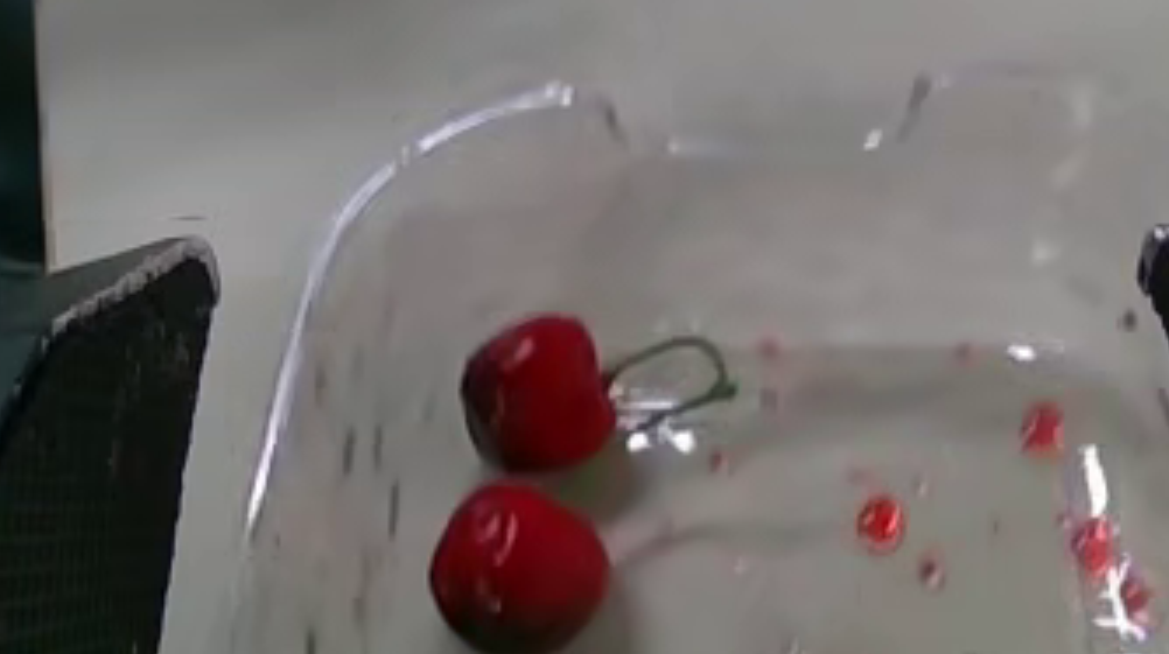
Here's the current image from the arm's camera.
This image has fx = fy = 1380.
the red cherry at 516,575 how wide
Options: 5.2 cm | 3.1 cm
3.1 cm
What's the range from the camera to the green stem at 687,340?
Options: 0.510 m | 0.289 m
0.289 m
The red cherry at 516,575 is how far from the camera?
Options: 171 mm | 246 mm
246 mm
